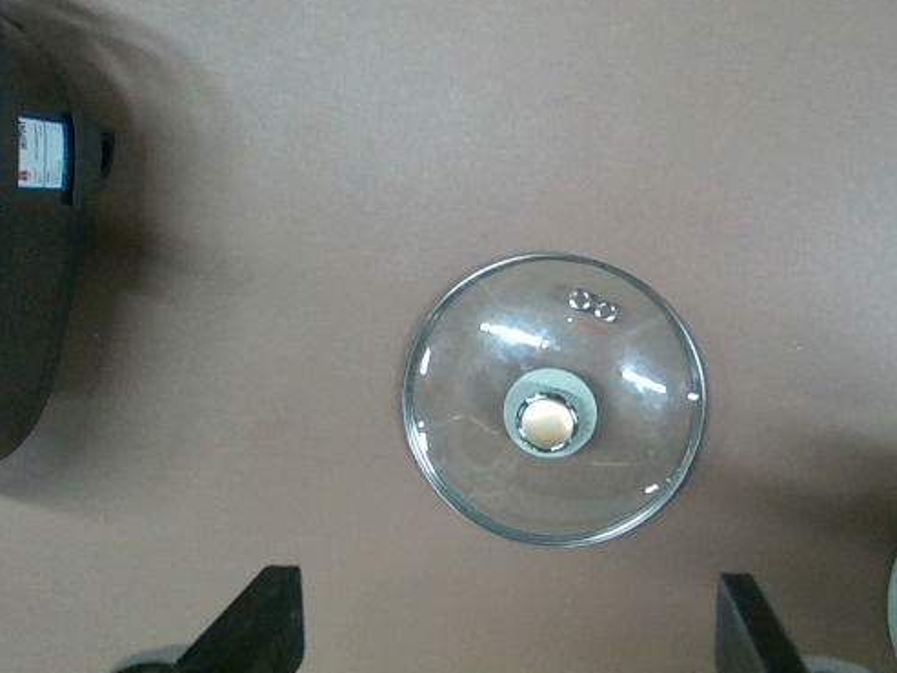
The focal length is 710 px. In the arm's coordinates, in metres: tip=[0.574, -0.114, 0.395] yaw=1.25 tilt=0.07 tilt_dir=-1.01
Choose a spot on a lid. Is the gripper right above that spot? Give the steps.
Lid: at (555, 391)
Where the gripper would land: (566, 349)
Offset right in the image ≈ -0.007 m
Offset up in the image ≈ -0.027 m
Image right, in the arm's axes = (cos(yaw), sin(yaw)) = (cos(1.25), sin(1.25)) = (0.315, 0.949)
Image up, in the arm's axes = (-sin(yaw), cos(yaw)) = (-0.949, 0.315)
Move = offset right · image right + offset up · image up = -0.007 · (0.315, 0.949) + (-0.027) · (-0.949, 0.315) = (0.023, -0.015) m
New position = tip + move = (0.574, -0.114) + (0.023, -0.015) = (0.597, -0.129) m
Distance to move = √(0.023² + (-0.015)²) = 0.027 m
Lined up (within 0.02 m)? 0.027 ≥ 0.02, so no
